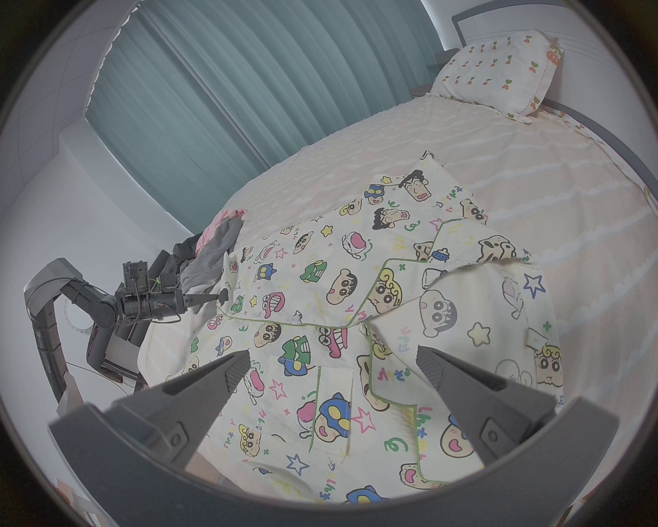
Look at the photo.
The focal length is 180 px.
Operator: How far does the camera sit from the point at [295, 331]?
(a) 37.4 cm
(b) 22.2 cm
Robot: (b)
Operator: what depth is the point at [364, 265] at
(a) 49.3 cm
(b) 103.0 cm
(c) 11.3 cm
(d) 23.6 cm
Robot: (d)
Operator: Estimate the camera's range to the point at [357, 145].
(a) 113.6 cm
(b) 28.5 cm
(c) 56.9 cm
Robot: (c)
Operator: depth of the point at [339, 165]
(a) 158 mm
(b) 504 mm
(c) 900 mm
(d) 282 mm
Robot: (b)
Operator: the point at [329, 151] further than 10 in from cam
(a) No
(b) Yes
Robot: (b)
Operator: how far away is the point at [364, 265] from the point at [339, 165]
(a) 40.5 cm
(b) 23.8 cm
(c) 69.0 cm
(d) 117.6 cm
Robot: (a)
